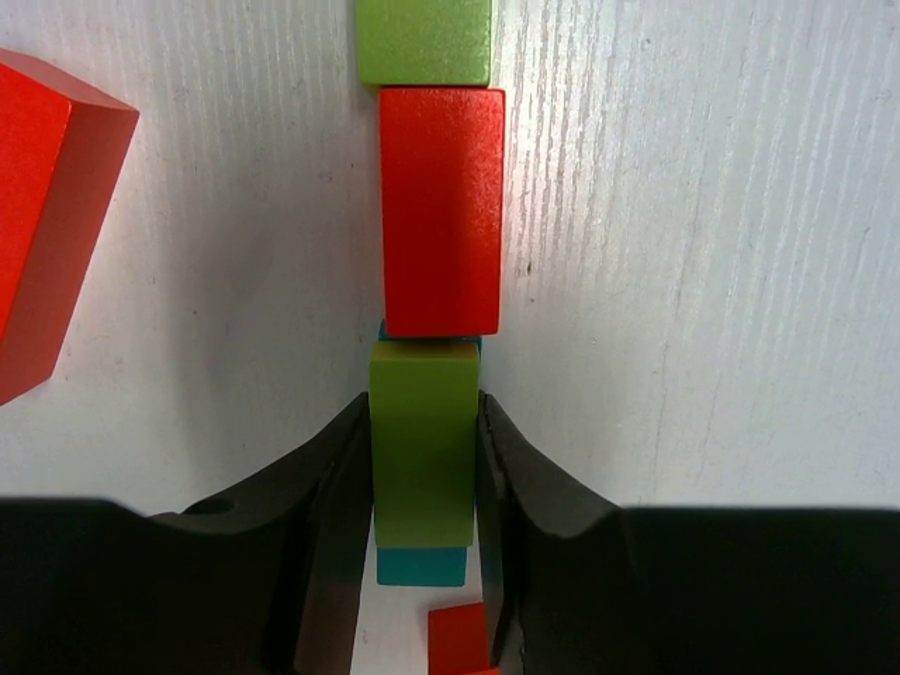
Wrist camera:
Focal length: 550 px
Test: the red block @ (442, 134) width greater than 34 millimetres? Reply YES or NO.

NO

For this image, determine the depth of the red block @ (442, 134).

106 millimetres

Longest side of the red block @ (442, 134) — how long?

49 millimetres

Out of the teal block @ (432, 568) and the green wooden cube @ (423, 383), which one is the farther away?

the teal block

